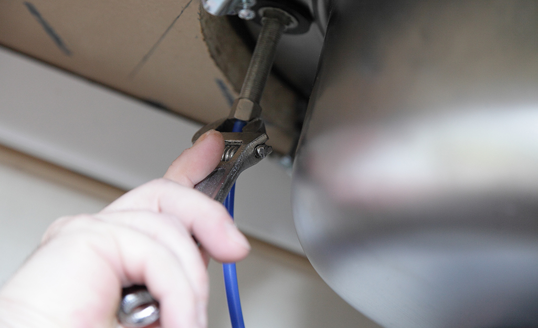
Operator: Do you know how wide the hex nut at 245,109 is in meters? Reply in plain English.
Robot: Width-wise, the hex nut at 245,109 comes in at 0.017 m.
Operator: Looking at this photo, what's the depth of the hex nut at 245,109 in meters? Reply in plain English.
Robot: The estimated depth of the hex nut at 245,109 from the camera is 0.301 m.
